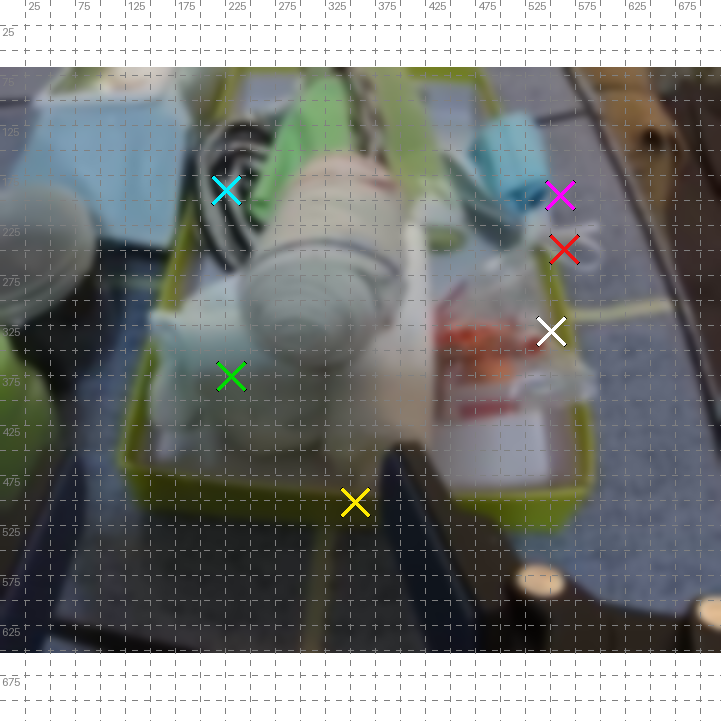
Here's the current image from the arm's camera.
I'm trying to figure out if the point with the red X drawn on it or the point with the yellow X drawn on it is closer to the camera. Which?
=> The point with the yellow X drawn on it.
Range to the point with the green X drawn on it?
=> ~19.8 centimetres.
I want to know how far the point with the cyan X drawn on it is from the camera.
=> ~25.9 centimetres.
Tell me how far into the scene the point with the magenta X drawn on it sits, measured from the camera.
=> ~33.2 centimetres.
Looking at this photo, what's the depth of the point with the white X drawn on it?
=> ~24.1 centimetres.
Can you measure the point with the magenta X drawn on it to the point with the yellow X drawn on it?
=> ~22.2 centimetres.
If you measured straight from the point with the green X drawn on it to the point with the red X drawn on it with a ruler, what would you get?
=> ~14.7 centimetres.
